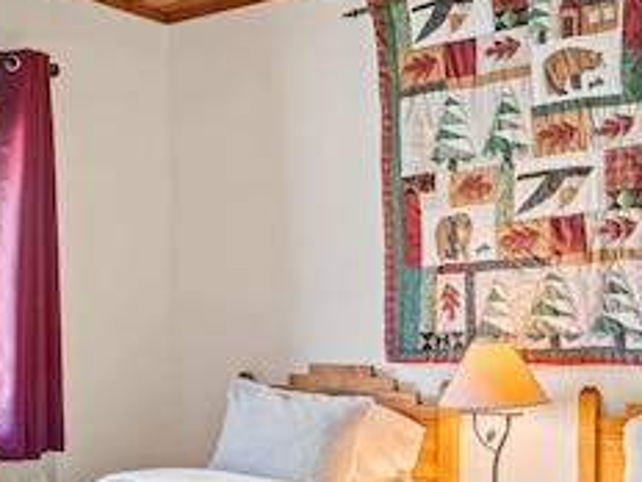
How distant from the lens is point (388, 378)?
3.68 metres

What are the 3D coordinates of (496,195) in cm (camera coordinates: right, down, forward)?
(61, -15, 345)

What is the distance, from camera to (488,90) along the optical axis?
11.4 feet

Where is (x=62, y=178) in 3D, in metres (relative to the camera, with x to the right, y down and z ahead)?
(-1.02, -0.24, 3.92)

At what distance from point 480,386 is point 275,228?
130cm

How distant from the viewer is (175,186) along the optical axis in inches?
172

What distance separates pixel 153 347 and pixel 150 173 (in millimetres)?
758

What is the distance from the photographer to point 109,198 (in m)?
4.11

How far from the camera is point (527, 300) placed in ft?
11.1

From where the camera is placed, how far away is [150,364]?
425 centimetres

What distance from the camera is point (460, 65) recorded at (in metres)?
3.54

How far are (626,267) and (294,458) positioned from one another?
1250mm

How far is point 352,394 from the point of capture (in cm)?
374

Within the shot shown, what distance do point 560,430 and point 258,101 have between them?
1819 millimetres

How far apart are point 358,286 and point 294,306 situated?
32cm

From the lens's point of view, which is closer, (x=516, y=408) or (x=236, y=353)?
(x=516, y=408)

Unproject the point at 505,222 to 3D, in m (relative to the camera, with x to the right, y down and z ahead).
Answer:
(0.63, -0.06, 3.42)

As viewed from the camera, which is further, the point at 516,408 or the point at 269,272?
the point at 269,272

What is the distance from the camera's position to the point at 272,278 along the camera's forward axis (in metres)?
4.06

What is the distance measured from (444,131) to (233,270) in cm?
113

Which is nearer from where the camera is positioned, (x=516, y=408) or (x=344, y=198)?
(x=516, y=408)
